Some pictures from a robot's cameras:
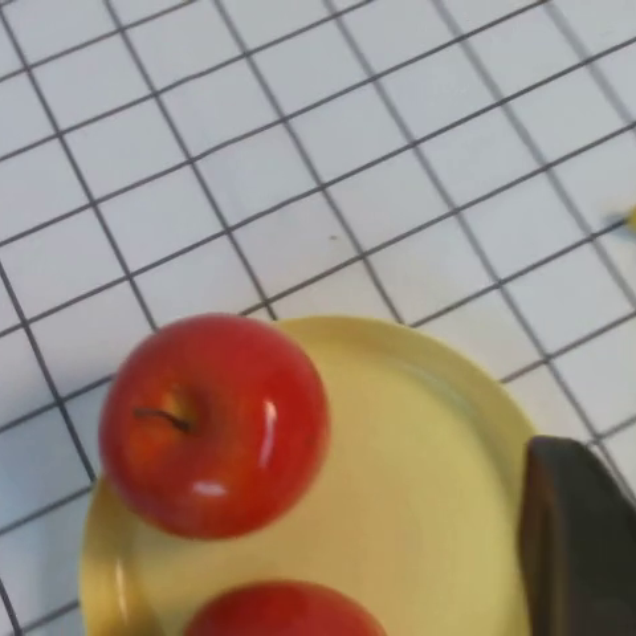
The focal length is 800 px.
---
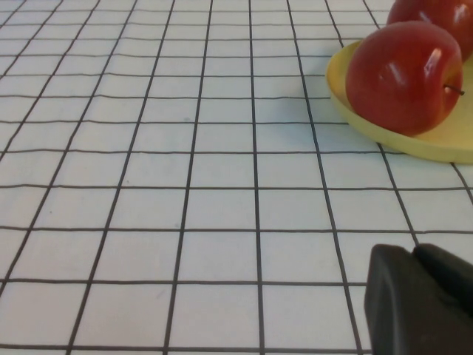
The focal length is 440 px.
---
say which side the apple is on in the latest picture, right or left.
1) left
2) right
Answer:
2
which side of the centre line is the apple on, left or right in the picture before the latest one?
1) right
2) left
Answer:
2
